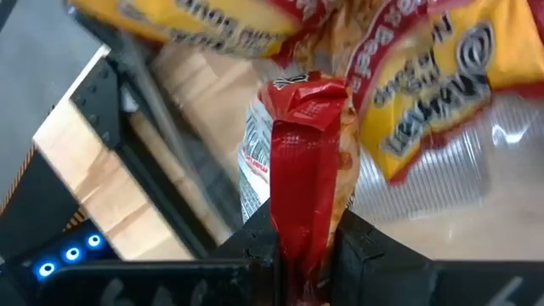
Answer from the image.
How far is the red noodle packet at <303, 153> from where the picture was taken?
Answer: 64 mm
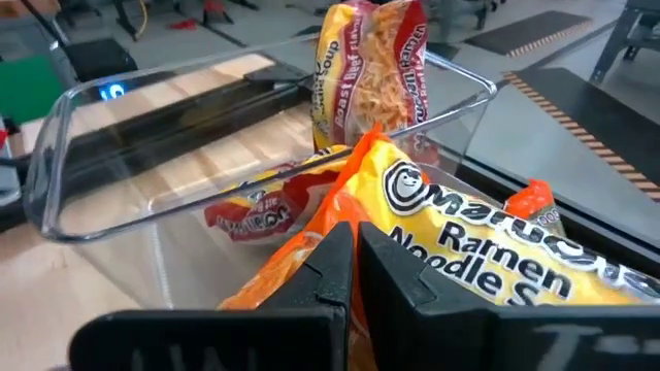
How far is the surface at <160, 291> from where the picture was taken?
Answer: 215 mm
